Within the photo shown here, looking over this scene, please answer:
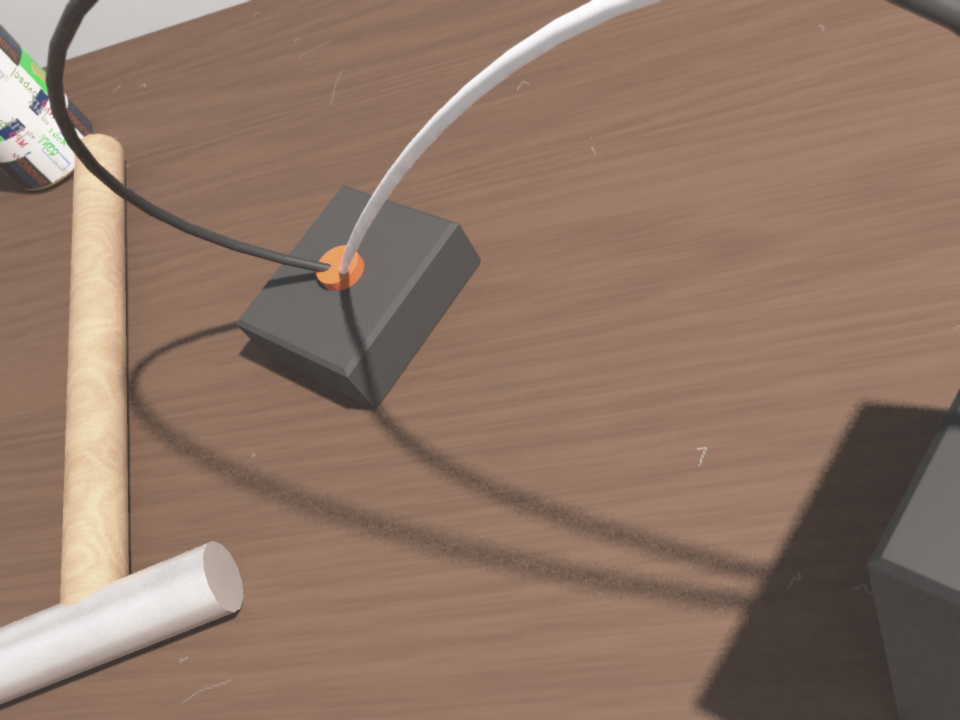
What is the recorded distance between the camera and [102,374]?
0.459 m

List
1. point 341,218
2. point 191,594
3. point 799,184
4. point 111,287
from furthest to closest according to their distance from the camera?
point 111,287
point 341,218
point 799,184
point 191,594

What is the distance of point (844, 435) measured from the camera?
0.345 meters

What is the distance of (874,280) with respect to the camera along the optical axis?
1.219 feet

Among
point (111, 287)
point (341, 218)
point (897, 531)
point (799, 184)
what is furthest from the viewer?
point (111, 287)

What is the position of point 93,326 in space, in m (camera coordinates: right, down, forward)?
(-0.171, -0.015, 0.474)

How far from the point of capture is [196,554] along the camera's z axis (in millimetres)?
383

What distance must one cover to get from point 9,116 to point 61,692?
11.73 inches

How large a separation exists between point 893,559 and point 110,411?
34.0 centimetres

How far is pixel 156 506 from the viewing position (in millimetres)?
437

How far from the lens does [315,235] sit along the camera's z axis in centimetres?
44.6

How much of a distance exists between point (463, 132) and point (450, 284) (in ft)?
0.309

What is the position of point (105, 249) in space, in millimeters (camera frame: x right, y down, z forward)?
(-177, -52, 506)

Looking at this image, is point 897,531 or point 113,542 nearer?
point 897,531

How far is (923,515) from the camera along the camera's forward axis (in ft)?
0.665

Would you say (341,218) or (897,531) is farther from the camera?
(341,218)

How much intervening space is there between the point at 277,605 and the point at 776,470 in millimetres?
183

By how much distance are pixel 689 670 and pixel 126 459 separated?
0.247 m

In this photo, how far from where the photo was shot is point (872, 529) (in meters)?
0.326

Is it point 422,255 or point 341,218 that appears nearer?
point 422,255

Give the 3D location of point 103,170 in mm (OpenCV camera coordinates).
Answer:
(-121, -61, 343)

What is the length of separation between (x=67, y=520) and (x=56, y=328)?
0.455ft

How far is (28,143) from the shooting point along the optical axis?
1.836ft
